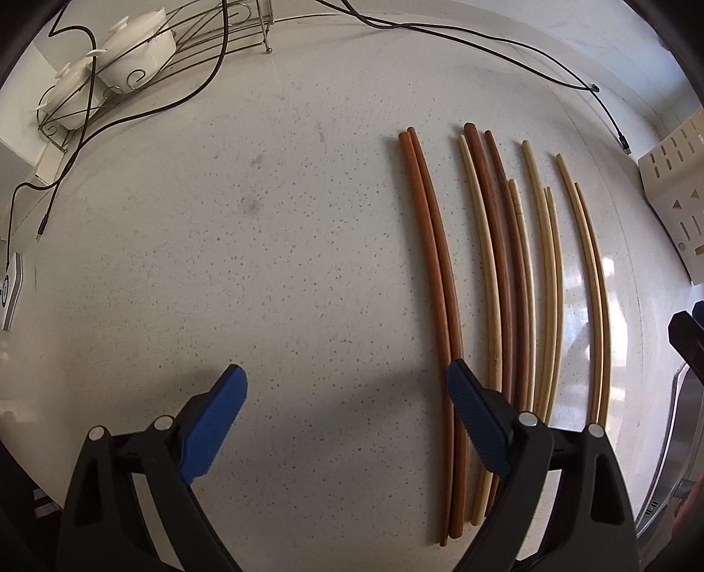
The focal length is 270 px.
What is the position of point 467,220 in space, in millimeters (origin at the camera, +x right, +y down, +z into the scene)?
(67, -42, 136)

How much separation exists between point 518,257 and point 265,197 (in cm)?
14.6

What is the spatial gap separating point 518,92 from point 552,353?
9.05 inches

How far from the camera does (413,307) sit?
0.129m

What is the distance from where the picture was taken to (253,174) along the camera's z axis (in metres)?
0.142

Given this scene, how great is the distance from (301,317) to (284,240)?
0.133ft

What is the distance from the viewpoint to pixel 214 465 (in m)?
0.114

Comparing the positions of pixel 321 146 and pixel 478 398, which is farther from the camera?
pixel 321 146

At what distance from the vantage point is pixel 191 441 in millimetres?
61

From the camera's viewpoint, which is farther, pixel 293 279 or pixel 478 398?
pixel 293 279

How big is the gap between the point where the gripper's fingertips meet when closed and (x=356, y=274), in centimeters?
4.5

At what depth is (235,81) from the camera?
15.9cm

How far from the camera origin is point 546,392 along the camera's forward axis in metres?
0.116

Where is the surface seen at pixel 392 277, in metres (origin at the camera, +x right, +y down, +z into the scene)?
(0.022, -0.009, 0.131)

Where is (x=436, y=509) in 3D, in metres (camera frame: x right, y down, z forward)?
(0.049, 0.119, 0.110)

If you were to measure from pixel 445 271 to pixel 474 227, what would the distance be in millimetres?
34

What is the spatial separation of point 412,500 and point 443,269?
0.410 ft

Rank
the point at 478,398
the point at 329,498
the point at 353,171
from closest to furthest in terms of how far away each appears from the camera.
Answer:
the point at 478,398 → the point at 329,498 → the point at 353,171

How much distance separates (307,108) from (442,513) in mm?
267

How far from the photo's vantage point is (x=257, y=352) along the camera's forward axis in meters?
0.125

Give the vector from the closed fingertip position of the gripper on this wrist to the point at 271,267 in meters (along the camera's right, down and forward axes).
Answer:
(-0.038, -0.049, 0.002)

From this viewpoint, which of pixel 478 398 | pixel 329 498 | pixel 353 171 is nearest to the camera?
pixel 478 398

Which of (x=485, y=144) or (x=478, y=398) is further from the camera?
(x=485, y=144)

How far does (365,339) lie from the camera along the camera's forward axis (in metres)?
0.126

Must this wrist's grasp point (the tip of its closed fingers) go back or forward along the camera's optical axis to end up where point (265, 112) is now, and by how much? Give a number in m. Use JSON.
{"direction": "forward", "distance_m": 0.020}

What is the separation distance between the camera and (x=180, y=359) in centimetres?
12.4

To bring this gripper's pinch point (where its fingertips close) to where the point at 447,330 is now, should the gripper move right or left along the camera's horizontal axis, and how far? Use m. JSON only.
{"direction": "right", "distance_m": 0.048}
